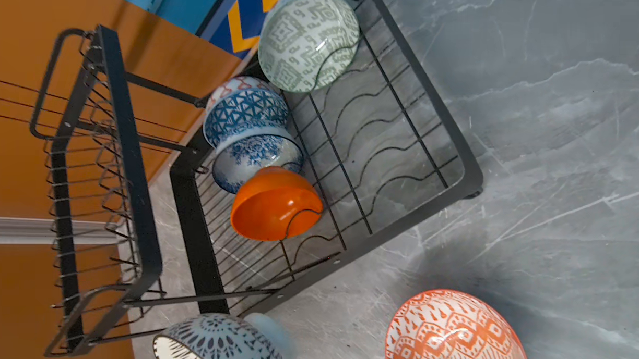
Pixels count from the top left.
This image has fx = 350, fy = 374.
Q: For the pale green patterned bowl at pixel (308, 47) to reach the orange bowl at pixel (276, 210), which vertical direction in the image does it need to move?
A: down
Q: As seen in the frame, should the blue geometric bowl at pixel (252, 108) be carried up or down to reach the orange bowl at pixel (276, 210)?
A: down
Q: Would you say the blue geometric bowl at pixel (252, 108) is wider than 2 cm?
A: Yes.
